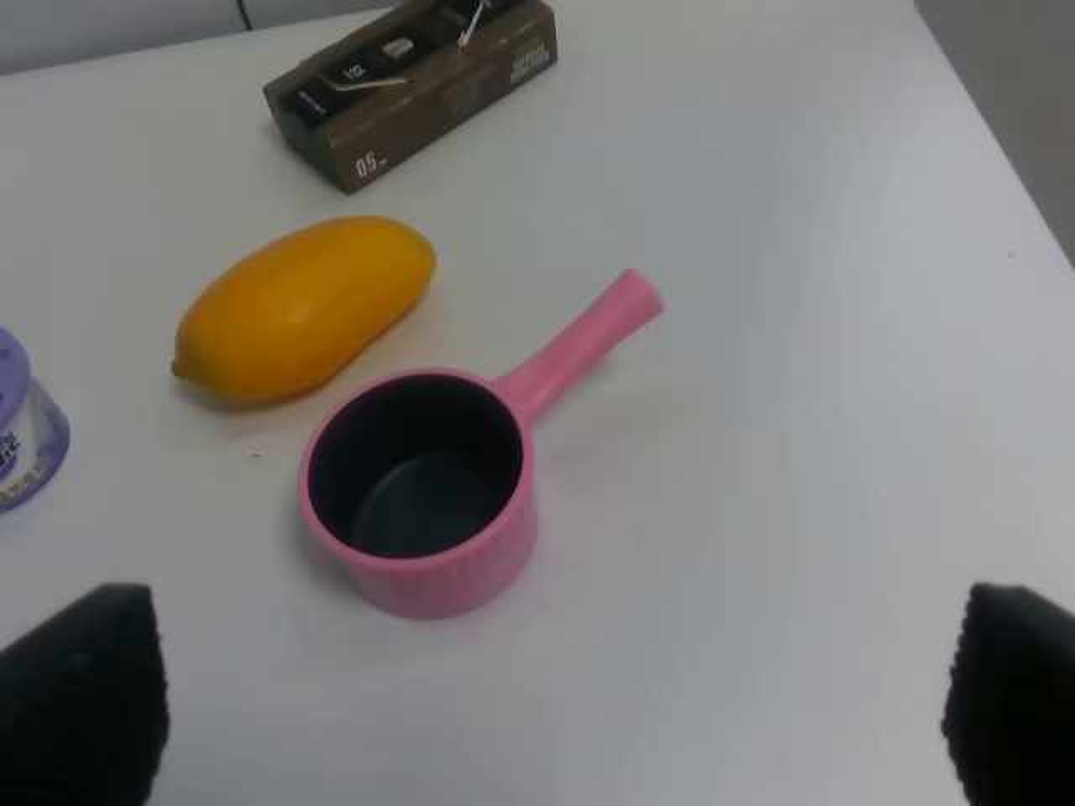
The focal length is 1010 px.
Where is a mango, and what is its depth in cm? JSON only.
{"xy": [296, 309], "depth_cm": 42.3}
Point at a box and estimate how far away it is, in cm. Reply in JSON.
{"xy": [387, 91], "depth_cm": 51.9}
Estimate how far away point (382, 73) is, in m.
0.527
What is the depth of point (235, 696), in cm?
37.9
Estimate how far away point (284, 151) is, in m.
0.558
